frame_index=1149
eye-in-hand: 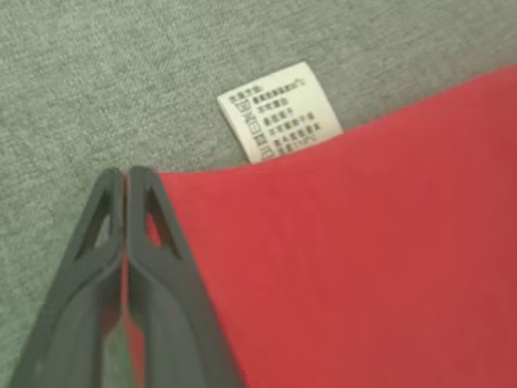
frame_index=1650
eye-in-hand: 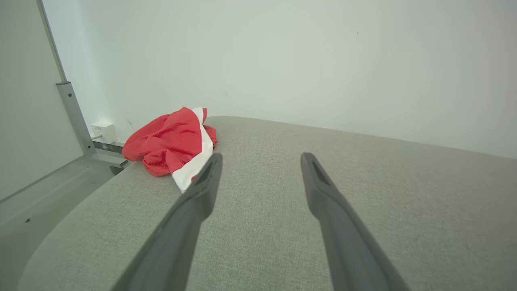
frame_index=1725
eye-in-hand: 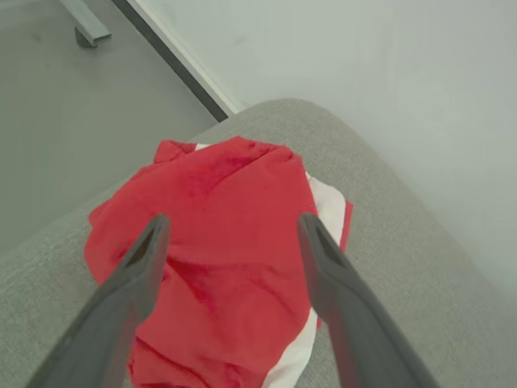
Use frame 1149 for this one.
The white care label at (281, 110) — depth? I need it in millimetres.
It's about 131 mm away.
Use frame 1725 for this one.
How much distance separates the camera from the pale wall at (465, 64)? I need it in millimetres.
About 413 mm from the camera.
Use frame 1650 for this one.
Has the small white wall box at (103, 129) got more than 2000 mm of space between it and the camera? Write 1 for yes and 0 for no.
0
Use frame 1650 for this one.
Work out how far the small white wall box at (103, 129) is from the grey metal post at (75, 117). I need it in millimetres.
136 mm or so.
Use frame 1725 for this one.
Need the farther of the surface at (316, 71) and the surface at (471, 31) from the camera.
Farther: the surface at (316, 71)
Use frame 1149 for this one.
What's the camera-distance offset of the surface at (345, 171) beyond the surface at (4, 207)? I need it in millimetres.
Something like 33 mm.
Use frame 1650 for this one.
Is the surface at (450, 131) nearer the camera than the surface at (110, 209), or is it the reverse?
Looks like the surface at (110, 209).
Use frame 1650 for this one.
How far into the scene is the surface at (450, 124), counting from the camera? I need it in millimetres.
605 mm, roughly.
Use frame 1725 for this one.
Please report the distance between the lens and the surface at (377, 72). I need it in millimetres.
468 mm, roughly.
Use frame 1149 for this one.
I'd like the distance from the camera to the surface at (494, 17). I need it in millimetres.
The surface at (494, 17) sits about 172 mm away.
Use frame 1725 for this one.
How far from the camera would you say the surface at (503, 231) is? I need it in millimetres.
Roughly 479 mm from the viewpoint.
